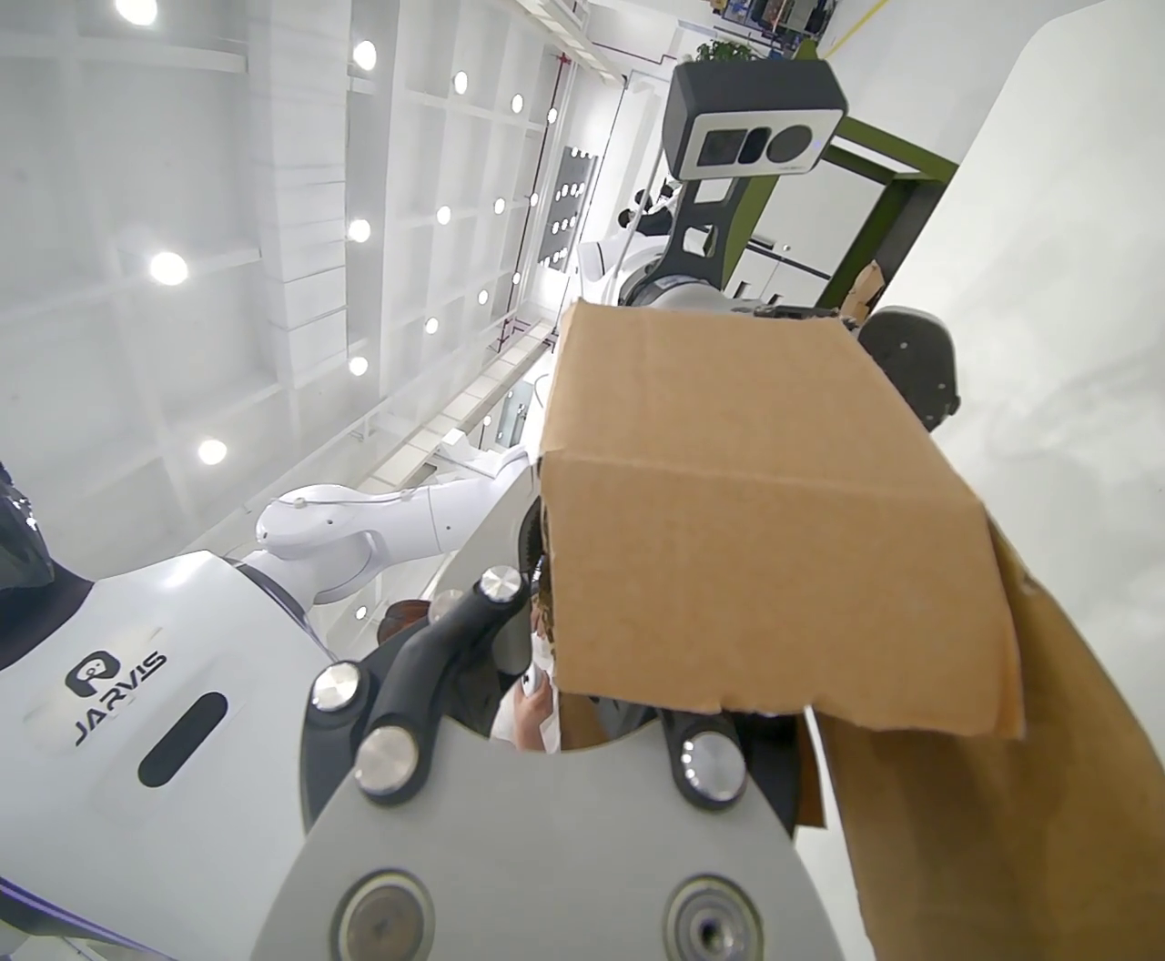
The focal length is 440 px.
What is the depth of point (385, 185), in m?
4.125
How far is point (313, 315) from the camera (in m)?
4.179
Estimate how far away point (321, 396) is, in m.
4.591
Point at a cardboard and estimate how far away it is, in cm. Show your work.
Pixel: (774, 541)
Edge pixels: (544, 503), (989, 534)
Span in pixels = √((989 − 544)² + (534 − 503)²) = 446 px
Physical span ≈ 6.9 cm
Depth = focal length × physical span ÷ span in pixels = 440 × 6.9 ÷ 446 = 6.8 cm
